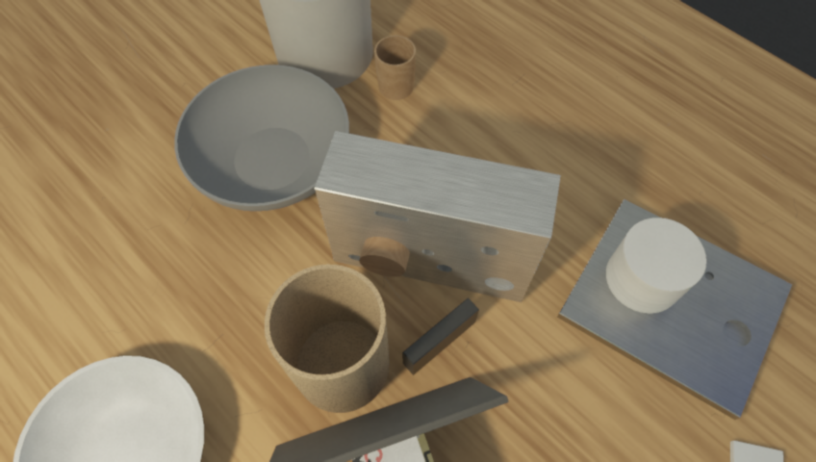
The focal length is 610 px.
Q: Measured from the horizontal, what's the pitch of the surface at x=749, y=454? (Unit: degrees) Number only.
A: 0
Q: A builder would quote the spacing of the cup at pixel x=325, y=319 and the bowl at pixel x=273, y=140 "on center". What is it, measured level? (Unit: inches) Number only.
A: 7.0
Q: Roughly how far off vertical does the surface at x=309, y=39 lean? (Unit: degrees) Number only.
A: 1
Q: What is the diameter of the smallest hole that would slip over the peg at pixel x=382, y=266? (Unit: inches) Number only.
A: 1.2
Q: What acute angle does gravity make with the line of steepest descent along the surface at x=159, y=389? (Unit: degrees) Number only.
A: 44
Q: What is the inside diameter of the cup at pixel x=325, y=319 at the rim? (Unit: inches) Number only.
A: 2.4
